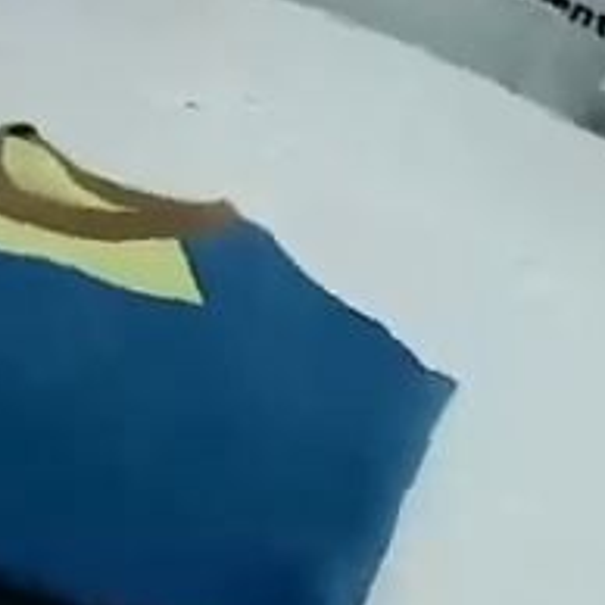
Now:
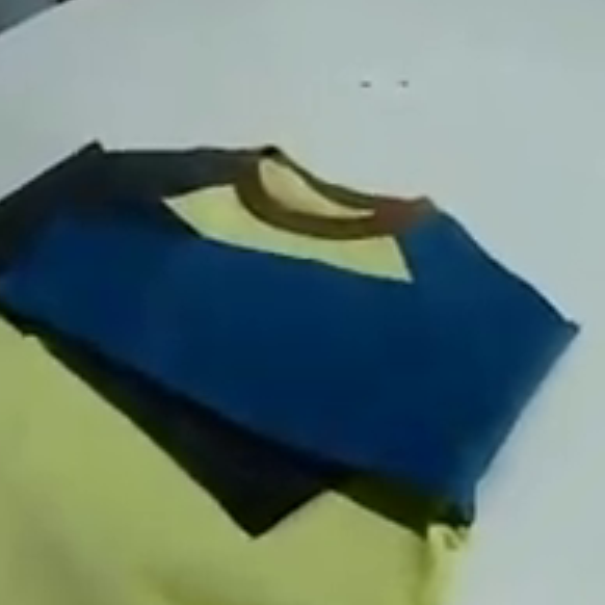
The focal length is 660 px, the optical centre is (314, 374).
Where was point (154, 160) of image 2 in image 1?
out of view
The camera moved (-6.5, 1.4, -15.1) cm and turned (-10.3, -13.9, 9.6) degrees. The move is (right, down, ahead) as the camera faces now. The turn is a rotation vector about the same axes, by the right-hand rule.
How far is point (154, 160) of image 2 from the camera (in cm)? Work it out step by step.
Match in image 1: out of view, so can't triangulate
Depth ≈ 44.6 cm
